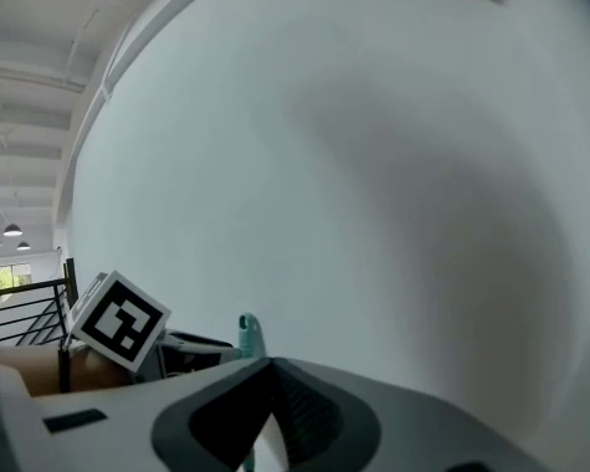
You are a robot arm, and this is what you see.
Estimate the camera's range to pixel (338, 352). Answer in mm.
The depth is 201 mm.
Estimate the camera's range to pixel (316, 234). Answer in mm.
The depth is 221 mm.
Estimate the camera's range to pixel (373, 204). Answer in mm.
The depth is 199 mm.
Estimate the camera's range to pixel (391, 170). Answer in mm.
The depth is 192 mm.
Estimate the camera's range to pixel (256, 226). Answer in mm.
The depth is 252 mm.
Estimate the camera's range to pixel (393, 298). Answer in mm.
The depth is 185 mm.
